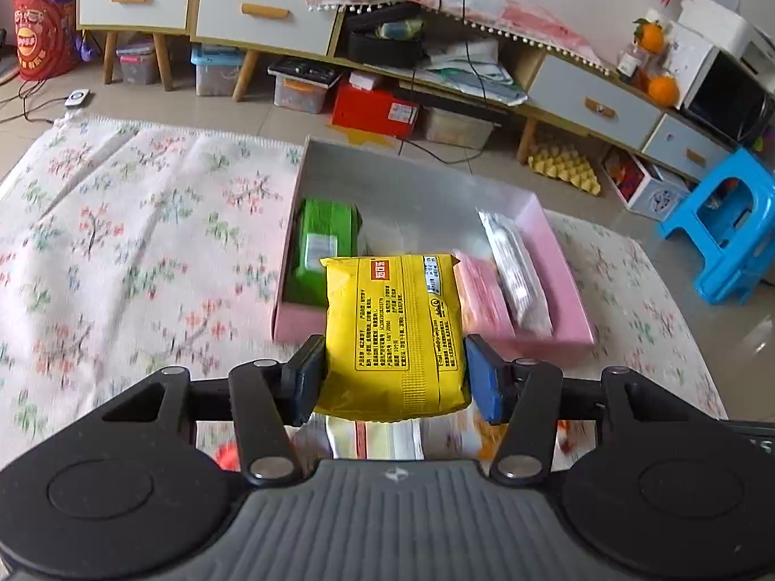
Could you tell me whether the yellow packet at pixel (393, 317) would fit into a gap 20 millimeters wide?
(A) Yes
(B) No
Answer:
B
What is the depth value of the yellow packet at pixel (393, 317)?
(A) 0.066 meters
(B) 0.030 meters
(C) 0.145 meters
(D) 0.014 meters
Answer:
C
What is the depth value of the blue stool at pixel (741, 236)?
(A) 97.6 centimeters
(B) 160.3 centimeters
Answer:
A
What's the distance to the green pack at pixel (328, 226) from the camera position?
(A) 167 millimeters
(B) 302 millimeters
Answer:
B
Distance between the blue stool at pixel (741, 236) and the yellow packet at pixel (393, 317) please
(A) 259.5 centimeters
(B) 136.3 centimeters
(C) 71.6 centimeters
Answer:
B
